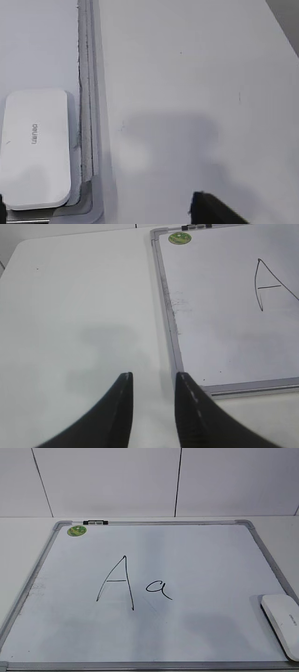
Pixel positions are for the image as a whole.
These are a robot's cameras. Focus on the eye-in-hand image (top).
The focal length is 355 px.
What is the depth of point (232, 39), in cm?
46.8
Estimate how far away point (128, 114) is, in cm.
39.0
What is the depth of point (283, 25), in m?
0.647
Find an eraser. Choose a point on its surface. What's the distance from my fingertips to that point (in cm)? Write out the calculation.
Where the fingertips would meet: pixel (96, 216), depth ~ 12.1 cm
Eraser: pixel (35, 148), depth ~ 32.7 cm
Forward = object depth - fingertip depth = 32.7 - 12.1 = 20.6 cm
Right of the fingertips ~ -5.8 cm
Down from the fingertips ~ -1.8 cm
Distance = sqrt(forward**2 + right**2 + down**2) = sqrt(20.6**2 + (-5.8)**2 + (-1.8)**2) = 21.5 cm
